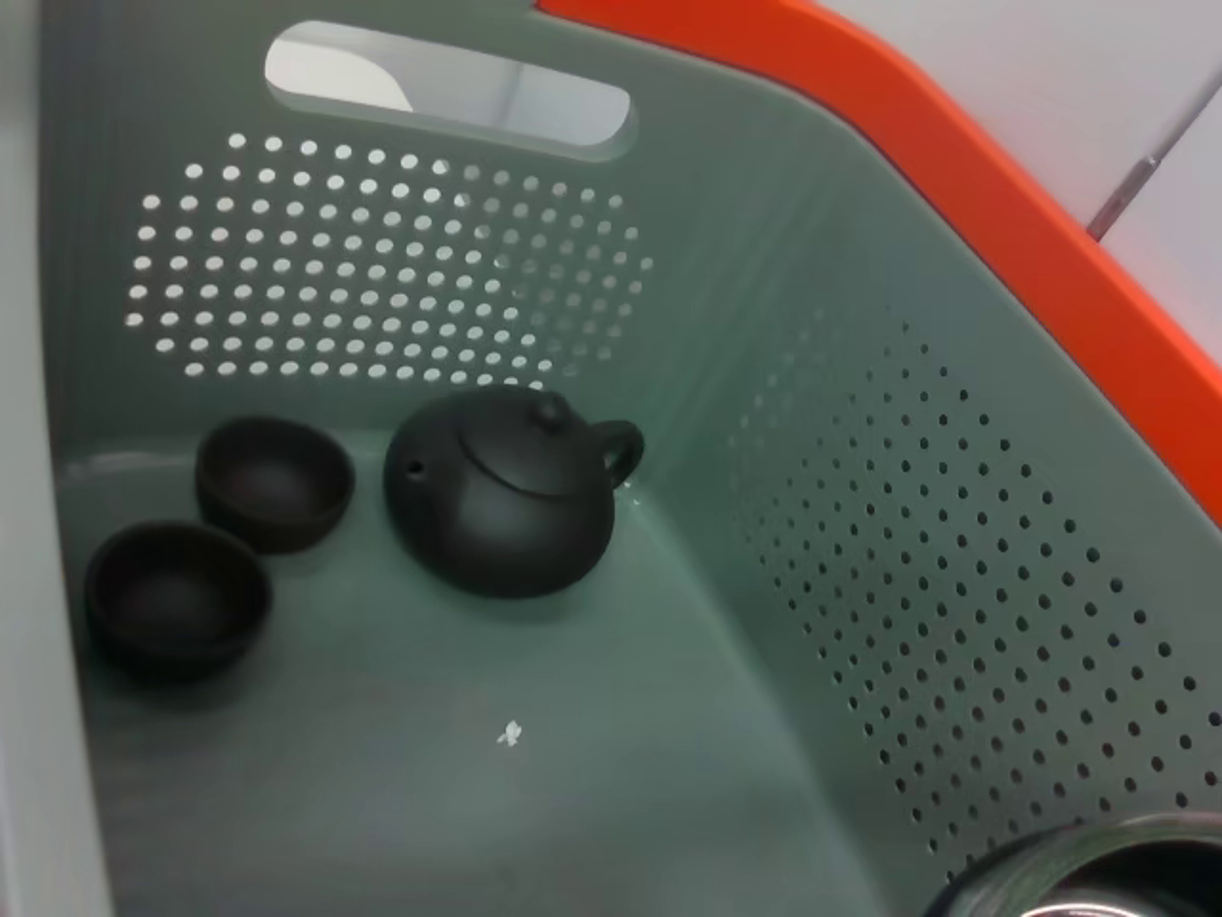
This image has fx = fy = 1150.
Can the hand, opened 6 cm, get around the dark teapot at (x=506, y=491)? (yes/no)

No

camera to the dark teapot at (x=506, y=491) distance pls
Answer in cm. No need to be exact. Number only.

37

